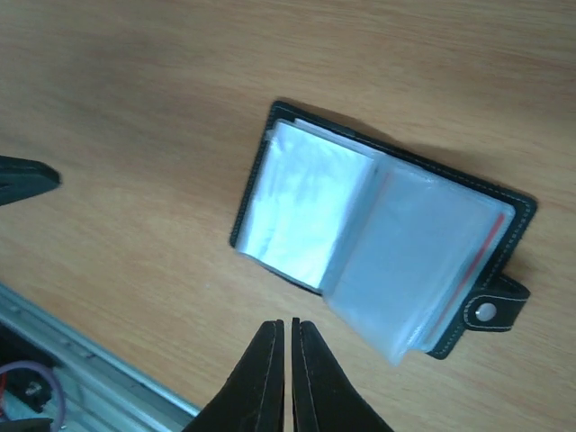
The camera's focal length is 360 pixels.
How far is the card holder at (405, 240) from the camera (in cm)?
20.2
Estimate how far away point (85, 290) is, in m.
0.328
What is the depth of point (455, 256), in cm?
18.5
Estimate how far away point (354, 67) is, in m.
0.199
